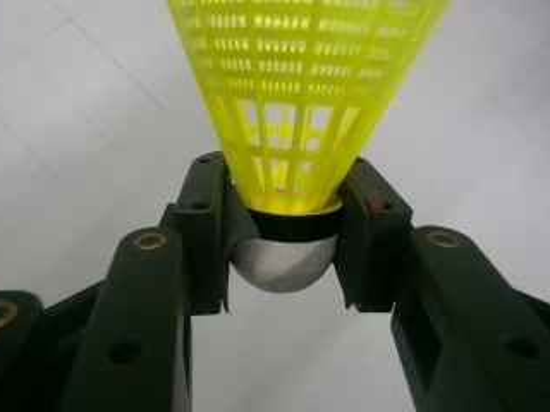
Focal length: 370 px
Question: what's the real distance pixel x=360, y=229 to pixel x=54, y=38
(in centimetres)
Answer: It comes to 19.1 centimetres.

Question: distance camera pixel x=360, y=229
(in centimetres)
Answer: It's 8.6 centimetres away.

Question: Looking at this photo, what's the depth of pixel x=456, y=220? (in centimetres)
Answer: Roughly 19.8 centimetres.

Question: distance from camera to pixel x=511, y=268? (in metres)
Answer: Looks like 0.197 metres.

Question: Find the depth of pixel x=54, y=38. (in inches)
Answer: That's 7.4 inches.

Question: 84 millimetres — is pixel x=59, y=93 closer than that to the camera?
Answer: no

